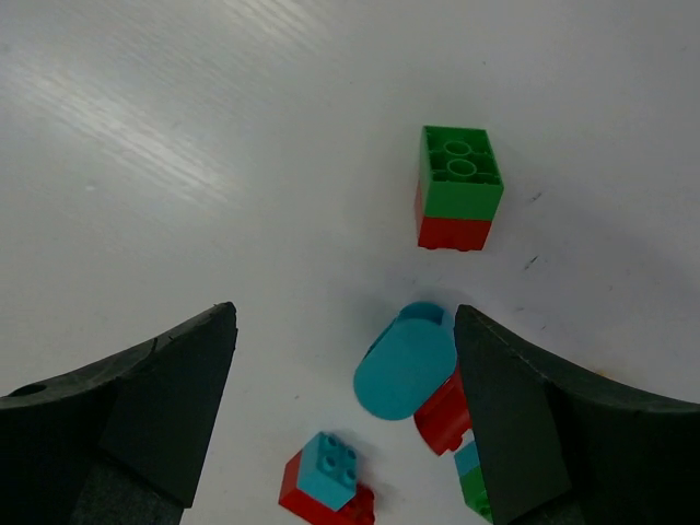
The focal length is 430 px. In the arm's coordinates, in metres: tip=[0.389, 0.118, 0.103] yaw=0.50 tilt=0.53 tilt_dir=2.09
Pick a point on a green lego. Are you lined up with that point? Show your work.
Green lego: at (461, 175)
Spot straight below the gripper: (352, 239)
Gap right in the picture ≈ 0.048 m
Gap up in the picture ≈ 0.039 m
Picture right, in the arm's axes = (cos(yaw), sin(yaw)) = (cos(0.50), sin(0.50)) = (0.878, 0.479)
Picture up, in the arm's axes = (-sin(yaw), cos(yaw)) = (-0.479, 0.878)
Move = gap right * picture right + gap up * picture up = 0.048 * (0.878, 0.479) + 0.039 * (-0.479, 0.878) = (0.023, 0.057) m
New position = tip + move = (0.389, 0.118) + (0.023, 0.057) = (0.412, 0.175) m
Distance to move = sqrt(0.023^2 + 0.057^2) = 0.061 m
Lined up (within 0.02 m)? 0.061 >= 0.02, so no
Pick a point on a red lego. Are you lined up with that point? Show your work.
Red lego: at (361, 509)
Spot straight below the gripper: (352, 239)
Gap right in the picture ≈ 0.004 m
Gap up in the picture ≈ -0.179 m
Picture right, in the arm's axes = (cos(yaw), sin(yaw)) = (cos(0.50), sin(0.50)) = (0.878, 0.479)
Picture up, in the arm's axes = (-sin(yaw), cos(yaw)) = (-0.479, 0.878)
Move = gap right * picture right + gap up * picture up = 0.004 * (0.878, 0.479) + (-0.179) * (-0.479, 0.878) = (0.089, -0.155) m
New position = tip + move = (0.389, 0.118) + (0.089, -0.155) = (0.478, -0.037) m
Distance to move = sqrt(0.089^2 + (-0.155)^2) = 0.179 m
Lined up (within 0.02 m)? 0.179 >= 0.02, so no
